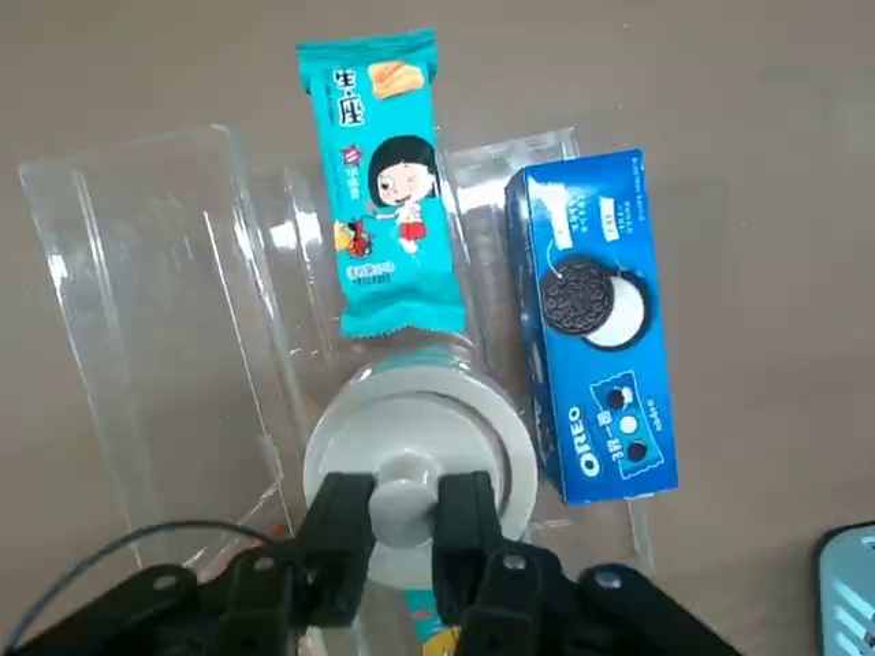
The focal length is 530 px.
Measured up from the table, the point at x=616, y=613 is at 265 mm.
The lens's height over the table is 346 mm.
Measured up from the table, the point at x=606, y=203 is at 85 mm.
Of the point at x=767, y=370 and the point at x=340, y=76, the point at x=767, y=370 is lower.
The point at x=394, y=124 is 126 mm above the table.
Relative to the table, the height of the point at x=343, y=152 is 126 mm.
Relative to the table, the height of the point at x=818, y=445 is 0 mm.
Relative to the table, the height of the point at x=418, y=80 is 126 mm.
